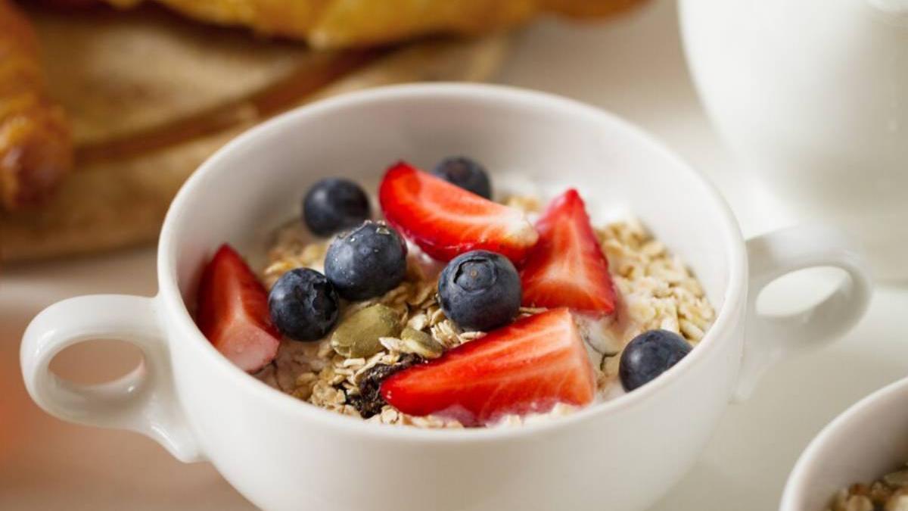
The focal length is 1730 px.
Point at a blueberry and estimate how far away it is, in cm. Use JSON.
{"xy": [480, 290], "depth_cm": 32.4}
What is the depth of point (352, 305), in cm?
34.2
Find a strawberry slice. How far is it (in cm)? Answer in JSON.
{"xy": [500, 374], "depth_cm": 31.4}
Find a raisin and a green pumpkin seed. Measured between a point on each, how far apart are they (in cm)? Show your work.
Raisin: at (374, 385), depth ≈ 32.3 cm
Green pumpkin seed: at (365, 331), depth ≈ 33.2 cm
Difference in the image plane ≈ 1.0 cm
Depth difference = 33.2 − 32.3 = 0.9 cm
Straight-line distance = √(difference in the image plane² + depth difference²) = √(1.0² + 0.9²) = 1.3 cm
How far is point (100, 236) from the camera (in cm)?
40.5
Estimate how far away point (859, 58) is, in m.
0.356
